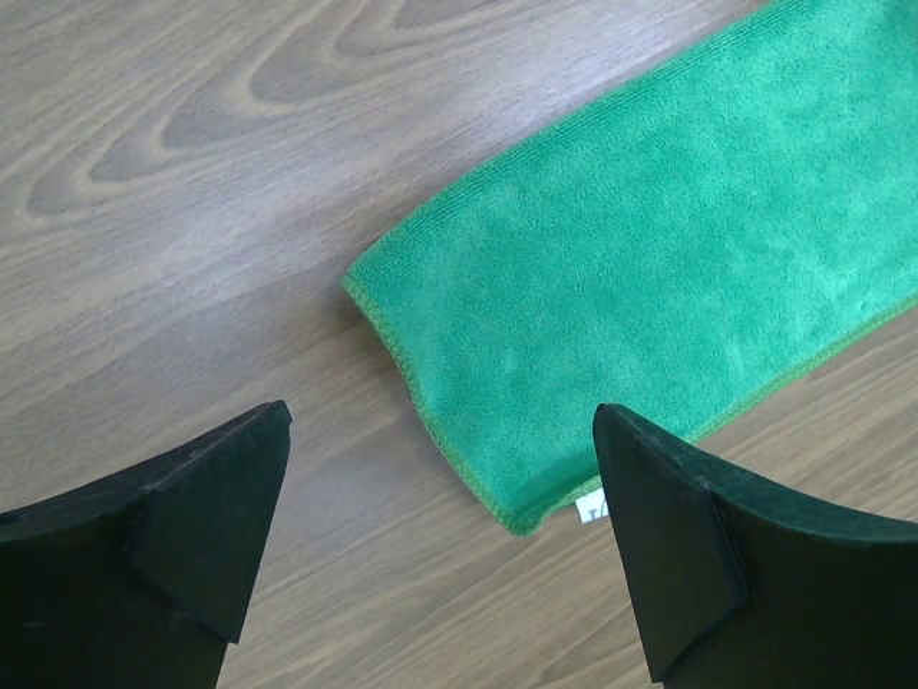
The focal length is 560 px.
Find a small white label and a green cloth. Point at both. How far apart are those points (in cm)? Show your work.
Small white label: pixel (591, 505), depth ≈ 23.6 cm
Green cloth: pixel (686, 243), depth ≈ 23.2 cm
Difference across the image ≈ 11.7 cm
Depth difference = 23.6 − 23.2 = 0.4 cm
Straight-line distance = √(difference across the image² + depth difference²) = √(11.7² + 0.4²) = 11.7 cm
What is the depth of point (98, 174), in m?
0.19
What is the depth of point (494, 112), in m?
0.21
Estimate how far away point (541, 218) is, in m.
0.22
